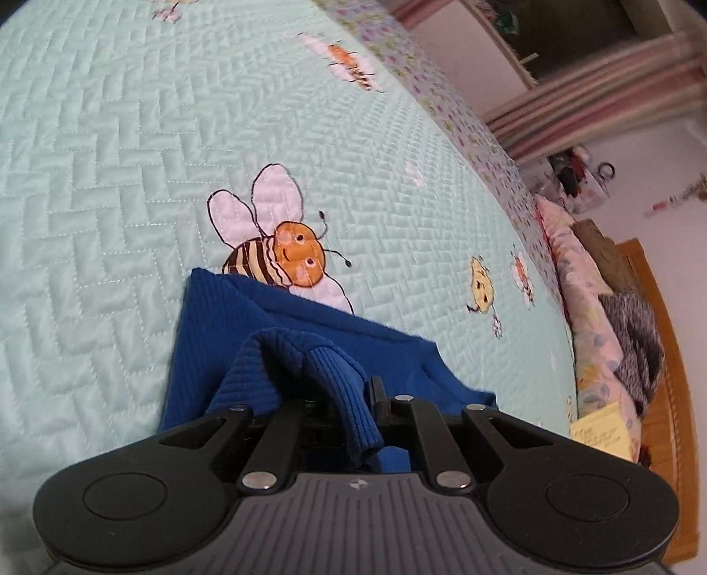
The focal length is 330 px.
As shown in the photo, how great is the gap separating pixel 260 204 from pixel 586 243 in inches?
58.91

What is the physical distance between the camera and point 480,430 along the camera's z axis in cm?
7.8

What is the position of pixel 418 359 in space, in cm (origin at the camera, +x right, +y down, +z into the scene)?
(5.2, 4.6, 27.7)

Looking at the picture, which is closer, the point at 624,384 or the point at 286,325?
the point at 286,325

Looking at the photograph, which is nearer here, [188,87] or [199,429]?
[199,429]

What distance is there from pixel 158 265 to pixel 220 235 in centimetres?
4.7

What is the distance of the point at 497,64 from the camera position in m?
1.615

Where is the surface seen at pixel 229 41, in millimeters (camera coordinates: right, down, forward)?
(-134, -276, 244)

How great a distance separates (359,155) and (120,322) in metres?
0.297

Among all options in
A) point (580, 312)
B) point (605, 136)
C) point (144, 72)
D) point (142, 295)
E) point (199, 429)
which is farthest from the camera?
point (605, 136)

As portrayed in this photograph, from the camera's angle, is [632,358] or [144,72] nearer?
[144,72]

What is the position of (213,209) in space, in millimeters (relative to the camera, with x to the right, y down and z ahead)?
(-91, -61, 190)

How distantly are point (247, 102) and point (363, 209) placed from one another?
5.98 inches

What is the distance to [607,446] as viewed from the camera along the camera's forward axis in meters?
0.683

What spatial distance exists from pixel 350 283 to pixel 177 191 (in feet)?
0.485

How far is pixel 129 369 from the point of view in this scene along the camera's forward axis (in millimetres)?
129

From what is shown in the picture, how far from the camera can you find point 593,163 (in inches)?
72.38

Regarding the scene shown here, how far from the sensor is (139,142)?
0.159 metres

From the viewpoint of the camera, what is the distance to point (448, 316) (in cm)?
36.7

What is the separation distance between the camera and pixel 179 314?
157mm

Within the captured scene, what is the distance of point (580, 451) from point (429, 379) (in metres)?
0.228

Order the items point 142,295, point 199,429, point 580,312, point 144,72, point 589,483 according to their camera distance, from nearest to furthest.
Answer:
point 589,483 < point 199,429 < point 142,295 < point 144,72 < point 580,312

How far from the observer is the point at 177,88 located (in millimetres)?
188
